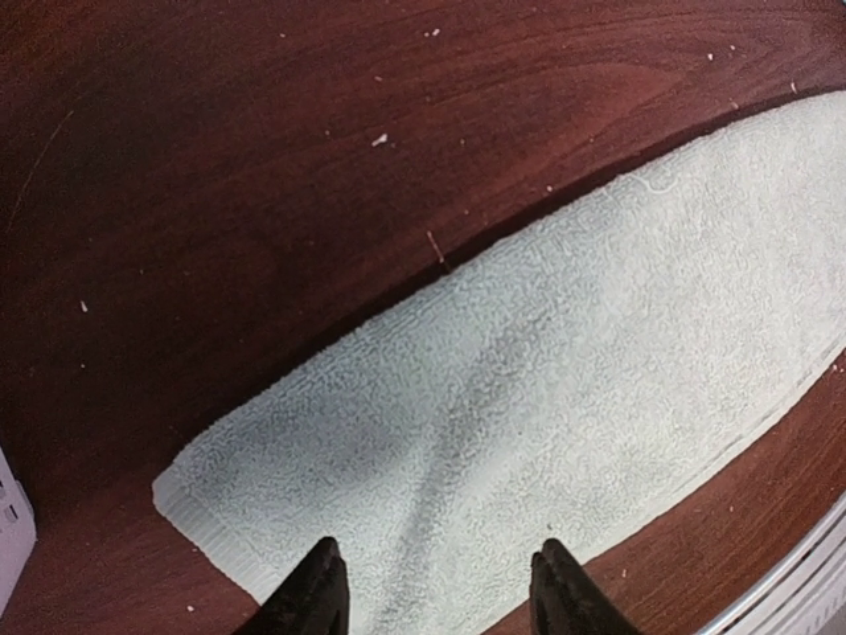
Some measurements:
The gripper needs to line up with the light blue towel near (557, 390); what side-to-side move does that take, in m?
0.041 right
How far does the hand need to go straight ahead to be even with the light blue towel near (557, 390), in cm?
6.4
